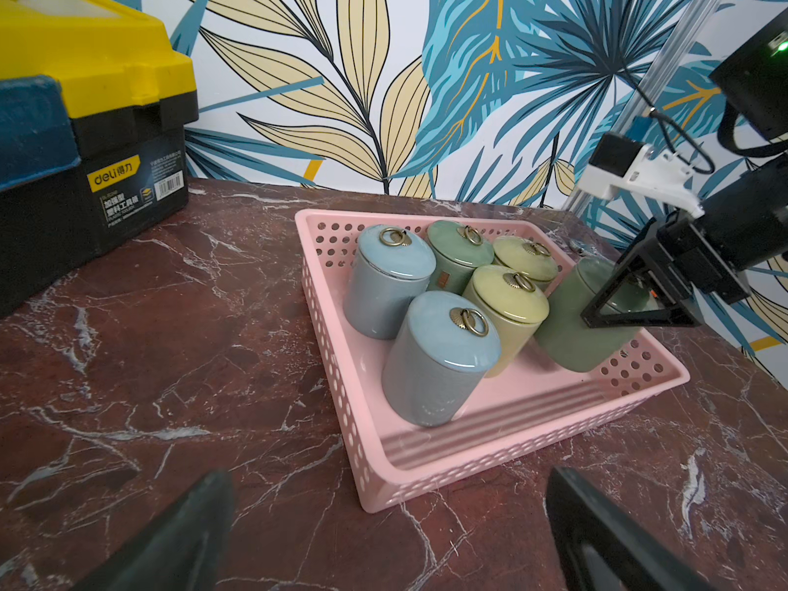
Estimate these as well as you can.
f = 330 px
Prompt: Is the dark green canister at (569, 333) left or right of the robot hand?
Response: right

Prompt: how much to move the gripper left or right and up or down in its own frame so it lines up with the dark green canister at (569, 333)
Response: right: 17.6 cm / down: 9.0 cm

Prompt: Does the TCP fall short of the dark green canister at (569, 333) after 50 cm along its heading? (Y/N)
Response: N

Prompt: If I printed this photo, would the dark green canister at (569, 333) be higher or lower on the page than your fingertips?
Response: higher

